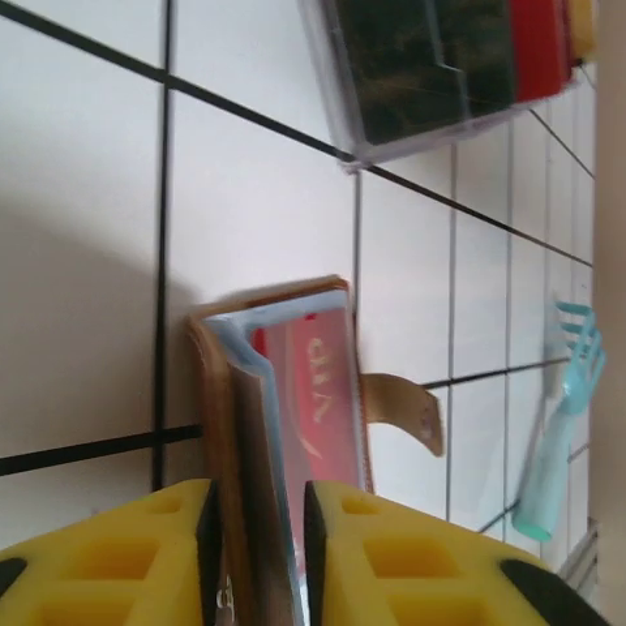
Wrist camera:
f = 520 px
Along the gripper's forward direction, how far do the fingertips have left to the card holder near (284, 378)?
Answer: 0.071 m.
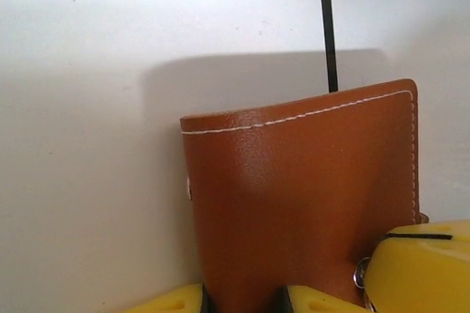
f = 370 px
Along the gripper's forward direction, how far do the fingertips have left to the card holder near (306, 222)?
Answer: 0.006 m.
